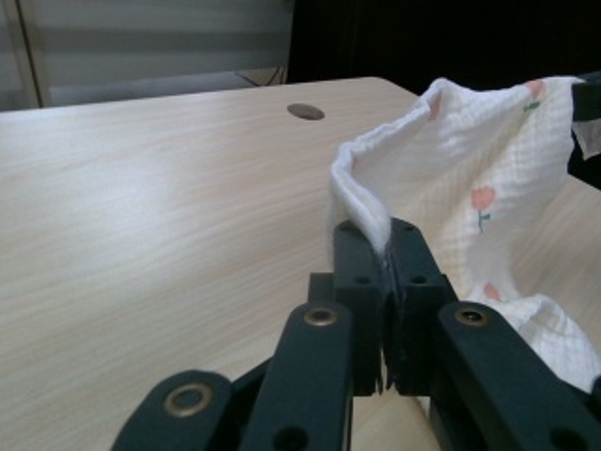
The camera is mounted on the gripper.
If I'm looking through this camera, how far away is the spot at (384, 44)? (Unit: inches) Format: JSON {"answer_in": 50.5}
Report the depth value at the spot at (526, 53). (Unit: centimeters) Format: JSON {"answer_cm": 94.8}
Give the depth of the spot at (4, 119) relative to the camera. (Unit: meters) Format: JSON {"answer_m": 0.390}
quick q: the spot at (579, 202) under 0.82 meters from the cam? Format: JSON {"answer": true}
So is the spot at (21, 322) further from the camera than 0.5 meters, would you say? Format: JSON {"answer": false}
